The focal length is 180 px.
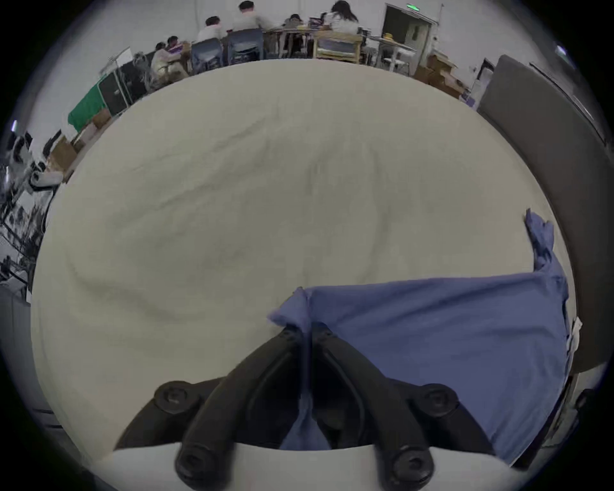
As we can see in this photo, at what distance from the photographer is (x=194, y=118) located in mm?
303

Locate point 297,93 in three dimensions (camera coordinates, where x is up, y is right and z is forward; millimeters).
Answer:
(348, -23, 317)

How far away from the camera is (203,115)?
0.999 ft

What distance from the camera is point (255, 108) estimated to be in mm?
313

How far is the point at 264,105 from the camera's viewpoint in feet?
1.03

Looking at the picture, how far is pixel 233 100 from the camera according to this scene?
1.016 ft

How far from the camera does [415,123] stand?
323mm

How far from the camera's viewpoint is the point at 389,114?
0.32 m

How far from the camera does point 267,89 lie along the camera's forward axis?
0.32 meters
